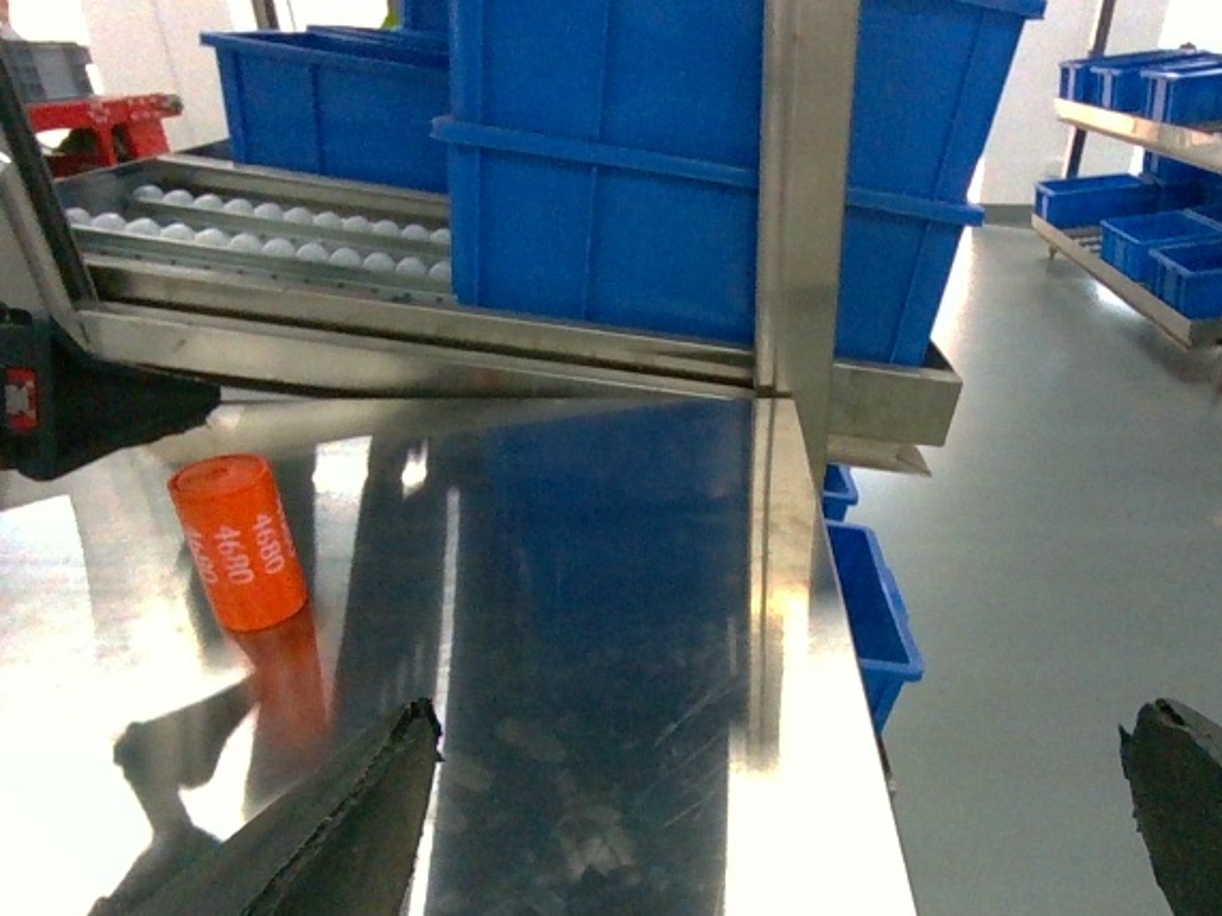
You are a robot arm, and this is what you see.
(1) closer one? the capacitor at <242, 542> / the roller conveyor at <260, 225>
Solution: The capacitor
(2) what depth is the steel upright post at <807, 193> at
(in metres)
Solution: 0.658 metres
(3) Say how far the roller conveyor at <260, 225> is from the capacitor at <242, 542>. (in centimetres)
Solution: 77.0 centimetres
